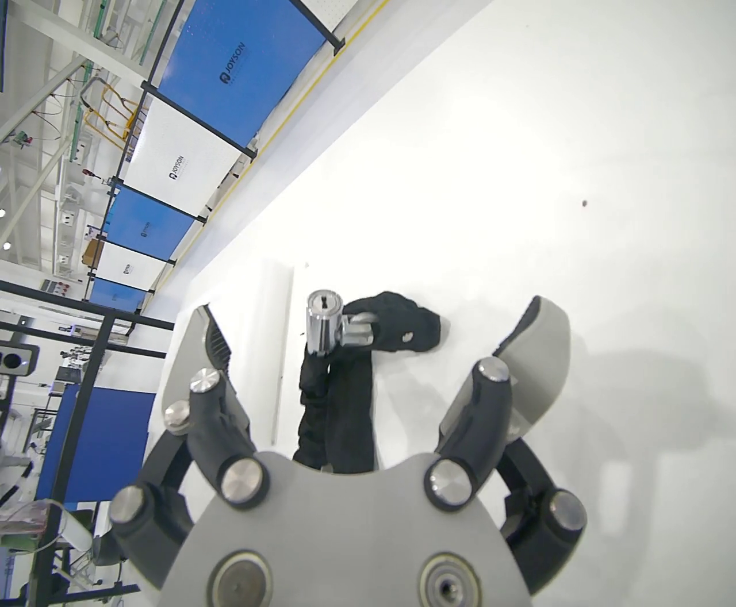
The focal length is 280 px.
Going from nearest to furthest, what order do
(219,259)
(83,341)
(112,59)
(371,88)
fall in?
(219,259) → (83,341) → (371,88) → (112,59)

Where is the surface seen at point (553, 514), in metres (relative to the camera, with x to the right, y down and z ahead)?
(0.049, 0.053, 0.063)

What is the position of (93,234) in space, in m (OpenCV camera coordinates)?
(-4.400, -1.099, 4.531)

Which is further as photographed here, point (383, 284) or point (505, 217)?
point (383, 284)

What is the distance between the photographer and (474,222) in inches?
7.48

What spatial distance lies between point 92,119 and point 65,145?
36.93 inches

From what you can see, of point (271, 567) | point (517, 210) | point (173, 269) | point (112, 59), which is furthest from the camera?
point (173, 269)

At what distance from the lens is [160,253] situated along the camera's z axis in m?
4.56

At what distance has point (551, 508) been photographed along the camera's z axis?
64mm

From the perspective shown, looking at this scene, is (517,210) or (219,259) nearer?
(517,210)

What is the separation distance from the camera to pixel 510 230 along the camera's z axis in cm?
17.0

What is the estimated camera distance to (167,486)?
72 mm

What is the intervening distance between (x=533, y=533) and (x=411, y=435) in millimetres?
117

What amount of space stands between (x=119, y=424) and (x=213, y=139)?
300.0 centimetres

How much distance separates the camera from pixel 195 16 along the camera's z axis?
7.091 feet

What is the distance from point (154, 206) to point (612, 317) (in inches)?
190.28

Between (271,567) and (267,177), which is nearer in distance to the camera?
(271,567)

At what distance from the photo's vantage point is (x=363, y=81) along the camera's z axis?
1767mm

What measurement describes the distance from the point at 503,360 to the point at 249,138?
12.494 ft

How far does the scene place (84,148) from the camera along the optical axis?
3.76 metres

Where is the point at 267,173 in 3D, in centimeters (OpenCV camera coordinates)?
(-83.7, -120.6, 265.7)

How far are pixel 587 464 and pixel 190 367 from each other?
0.548ft

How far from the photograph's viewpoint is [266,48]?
2407mm
